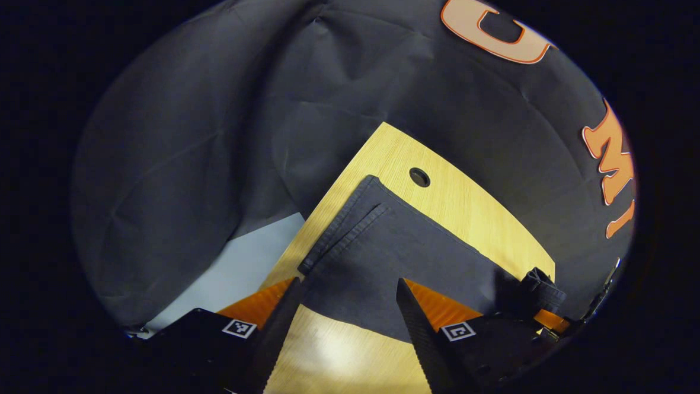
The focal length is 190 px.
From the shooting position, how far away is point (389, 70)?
1.274ft

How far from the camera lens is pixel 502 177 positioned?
433mm

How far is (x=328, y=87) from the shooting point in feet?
1.57

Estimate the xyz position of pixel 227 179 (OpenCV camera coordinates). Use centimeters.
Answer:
(-39.6, -6.9, 52.4)

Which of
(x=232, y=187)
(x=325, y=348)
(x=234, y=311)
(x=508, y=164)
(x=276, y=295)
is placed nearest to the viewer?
(x=234, y=311)

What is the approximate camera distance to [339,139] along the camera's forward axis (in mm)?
619

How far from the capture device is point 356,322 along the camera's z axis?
0.639ft

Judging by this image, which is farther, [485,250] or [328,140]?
[328,140]

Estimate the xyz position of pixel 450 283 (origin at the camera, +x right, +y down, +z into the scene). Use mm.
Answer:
(182, 174, 273)

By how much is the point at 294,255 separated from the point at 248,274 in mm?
738

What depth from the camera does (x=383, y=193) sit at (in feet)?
1.11

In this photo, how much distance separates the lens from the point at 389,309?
219mm

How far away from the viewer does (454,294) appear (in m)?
0.26

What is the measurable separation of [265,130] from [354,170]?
1.220 ft

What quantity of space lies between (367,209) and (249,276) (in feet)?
2.55

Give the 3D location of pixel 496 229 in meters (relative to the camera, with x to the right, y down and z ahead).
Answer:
(0.412, 0.099, 0.410)

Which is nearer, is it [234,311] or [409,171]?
[234,311]

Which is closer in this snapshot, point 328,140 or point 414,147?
point 414,147

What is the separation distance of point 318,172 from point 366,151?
35.0 centimetres

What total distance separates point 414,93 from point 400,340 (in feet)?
1.96

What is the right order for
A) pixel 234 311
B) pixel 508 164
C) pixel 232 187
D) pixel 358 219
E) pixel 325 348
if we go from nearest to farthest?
pixel 234 311 < pixel 325 348 < pixel 358 219 < pixel 508 164 < pixel 232 187

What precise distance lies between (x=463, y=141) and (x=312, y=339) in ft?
1.94

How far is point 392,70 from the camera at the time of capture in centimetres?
38.5
